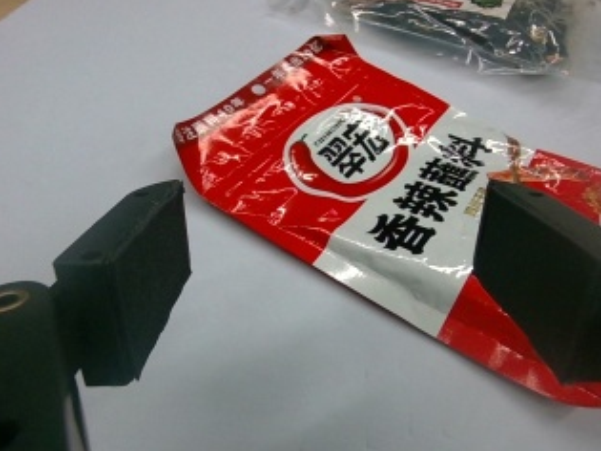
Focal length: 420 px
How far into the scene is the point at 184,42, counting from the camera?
About 31.3 centimeters.
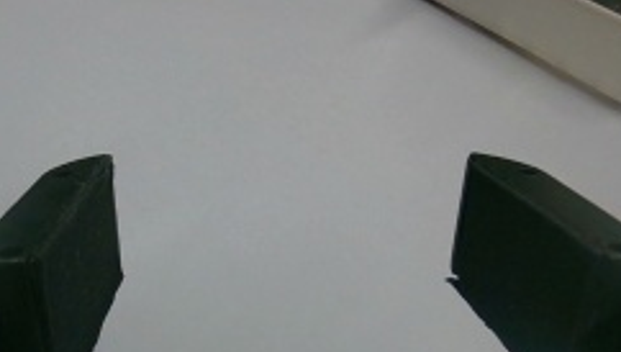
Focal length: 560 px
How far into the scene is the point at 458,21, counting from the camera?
About 43.1 centimeters.
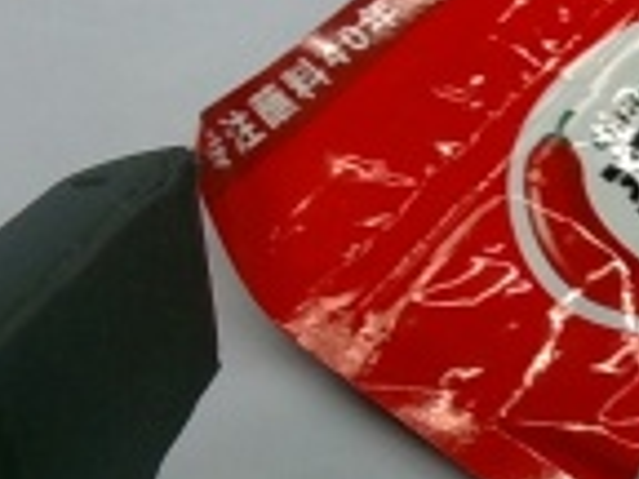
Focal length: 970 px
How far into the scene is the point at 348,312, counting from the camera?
About 17.0 centimeters.
